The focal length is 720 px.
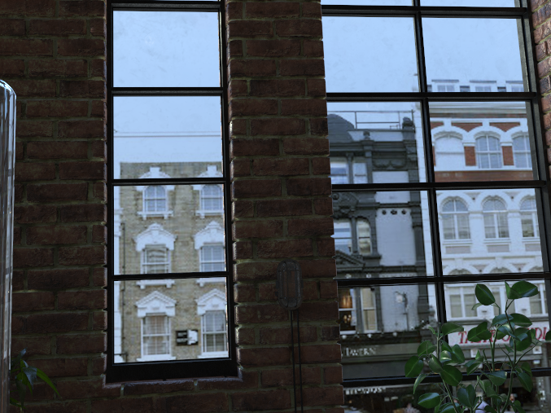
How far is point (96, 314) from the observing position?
215 cm

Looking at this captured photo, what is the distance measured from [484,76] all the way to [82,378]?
1824 mm

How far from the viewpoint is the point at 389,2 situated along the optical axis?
2.75 meters

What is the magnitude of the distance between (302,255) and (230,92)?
22.7 inches

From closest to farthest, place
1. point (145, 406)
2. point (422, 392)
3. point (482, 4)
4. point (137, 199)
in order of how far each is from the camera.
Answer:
point (145, 406)
point (137, 199)
point (422, 392)
point (482, 4)

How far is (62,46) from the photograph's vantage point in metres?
2.23

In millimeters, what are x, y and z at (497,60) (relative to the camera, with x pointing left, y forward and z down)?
(-861, 2795, -567)

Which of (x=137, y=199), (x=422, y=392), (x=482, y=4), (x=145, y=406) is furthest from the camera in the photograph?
(x=482, y=4)

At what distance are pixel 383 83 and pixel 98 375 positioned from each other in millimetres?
1456

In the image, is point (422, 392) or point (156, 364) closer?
point (156, 364)

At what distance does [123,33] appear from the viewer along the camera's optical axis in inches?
95.1

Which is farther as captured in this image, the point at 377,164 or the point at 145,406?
the point at 377,164

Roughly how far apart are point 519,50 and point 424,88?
0.44 meters

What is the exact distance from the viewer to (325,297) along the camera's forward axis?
227 centimetres

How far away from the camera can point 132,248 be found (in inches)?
92.0

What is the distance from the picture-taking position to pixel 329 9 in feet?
8.77

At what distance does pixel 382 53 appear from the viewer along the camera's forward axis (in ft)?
8.93

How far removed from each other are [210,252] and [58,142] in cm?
60

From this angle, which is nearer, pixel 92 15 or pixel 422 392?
pixel 92 15

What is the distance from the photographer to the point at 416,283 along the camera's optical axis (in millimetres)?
2630

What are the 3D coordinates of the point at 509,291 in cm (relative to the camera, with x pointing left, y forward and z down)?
(-72, 227, 26)

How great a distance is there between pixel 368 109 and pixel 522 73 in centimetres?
64

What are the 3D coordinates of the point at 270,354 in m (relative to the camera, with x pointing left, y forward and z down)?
(0.01, 2.22, 0.45)
